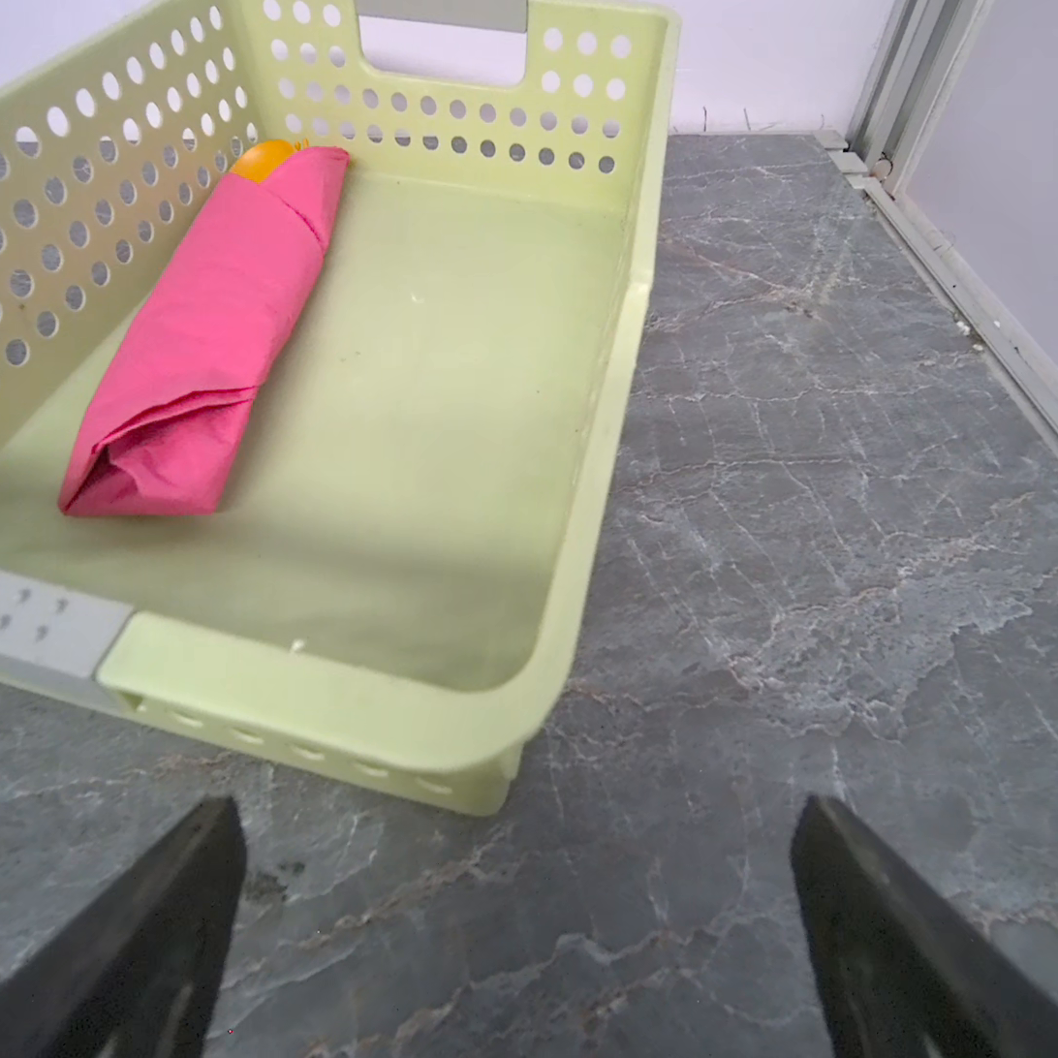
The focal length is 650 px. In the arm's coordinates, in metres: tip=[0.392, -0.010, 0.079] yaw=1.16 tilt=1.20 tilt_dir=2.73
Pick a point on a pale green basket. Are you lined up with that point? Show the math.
Pale green basket: at (381, 709)
Where the gripper would land, going straight down: (510, 926)
Error right in the image ≈ -0.017 m
Error up in the image ≈ 0.010 m
Image right, in the arm's axes = (cos(yaw), sin(yaw)) = (cos(1.16), sin(1.16)) = (0.399, 0.917)
Image up, in the arm's axes = (-sin(yaw), cos(yaw)) = (-0.917, 0.399)
Move = error right * image right + error up * image up = -0.017 * (0.399, 0.917) + 0.010 * (-0.917, 0.399) = (-0.016, -0.012) m
Goal = tip + move = (0.392, -0.010) + (-0.016, -0.012) = (0.376, -0.022) m
Length of the move = sqrt((-0.016)^2 + (-0.012)^2) = 0.02000 m
Lined up (within 0.02 m)? 0.02000 >= 0.02, so no
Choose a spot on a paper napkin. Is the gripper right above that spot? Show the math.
Paper napkin: at (221, 336)
Where the gripper would land, going straight down: (510, 926)
Error right in the image ≈ -0.099 m
Error up in the image ≈ 0.157 m
Image right, in the arm's axes = (cos(yaw), sin(yaw)) = (cos(1.16), sin(1.16)) = (0.399, 0.917)
Image up, in the arm's axes = (-sin(yaw), cos(yaw)) = (-0.917, 0.399)
Move = error right * image right + error up * image up = -0.099 * (0.399, 0.917) + 0.157 * (-0.917, 0.399) = (-0.183, -0.028) m
Goal = tip + move = (0.392, -0.010) + (-0.183, -0.028) = (0.209, -0.038) m
Length of the move = sqrt((-0.183)^2 + (-0.028)^2) = 0.185 m
Lined up (within 0.02 m)? 0.185 >= 0.02, so no
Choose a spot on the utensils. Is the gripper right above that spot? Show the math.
Utensils: at (264, 162)
Where the gripper would land, going straight down: (510, 926)
Error right in the image ≈ -0.111 m
Error up in the image ≈ 0.271 m
Image right, in the arm's axes = (cos(yaw), sin(yaw)) = (cos(1.16), sin(1.16)) = (0.399, 0.917)
Image up, in the arm's axes = (-sin(yaw), cos(yaw)) = (-0.917, 0.399)
Move = error right * image right + error up * image up = -0.111 * (0.399, 0.917) + 0.271 * (-0.917, 0.399) = (-0.293, 0.006) m
Goal = tip + move = (0.392, -0.010) + (-0.293, 0.006) = (0.099, -0.004) m
Length of the move = sqrt((-0.293)^2 + 0.006^2) = 0.293 m
Lined up (within 0.02 m)? 0.293 >= 0.02, so no
